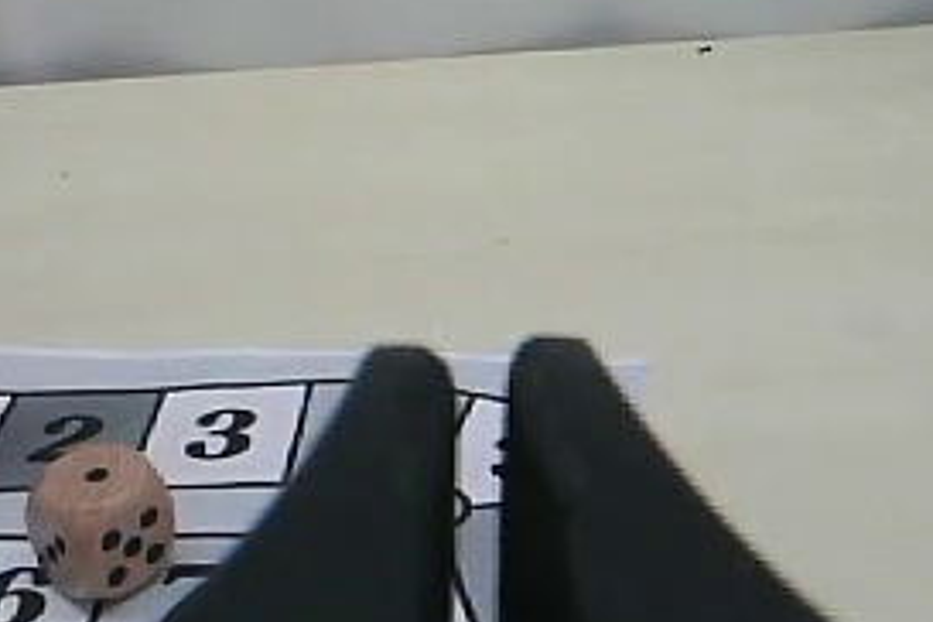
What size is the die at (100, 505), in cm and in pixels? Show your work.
Actual span ≈ 3.8 cm
Edges: (100, 445), (100, 599)
Span in the image = 599 − 445 = 154 px
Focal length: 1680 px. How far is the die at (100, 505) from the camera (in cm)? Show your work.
Depth = focal length × actual span ÷ span in the image = 1680 × 3.8 ÷ 154 = 41.5 cm
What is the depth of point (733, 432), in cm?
48.0
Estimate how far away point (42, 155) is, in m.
0.667
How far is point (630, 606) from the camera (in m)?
0.079
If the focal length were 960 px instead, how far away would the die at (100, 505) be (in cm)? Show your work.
Depth = focal length × actual span ÷ span in the image = 960 × 3.8 ÷ 154 = 23.7 cm
